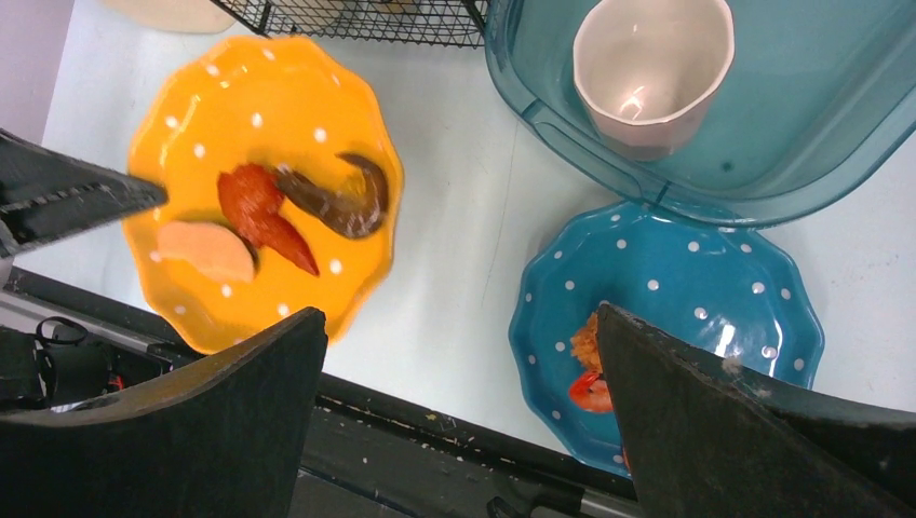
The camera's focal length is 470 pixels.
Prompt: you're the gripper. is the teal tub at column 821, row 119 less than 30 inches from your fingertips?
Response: Yes

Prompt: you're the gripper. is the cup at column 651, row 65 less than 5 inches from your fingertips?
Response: No

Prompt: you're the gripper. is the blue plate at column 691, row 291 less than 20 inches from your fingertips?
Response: Yes

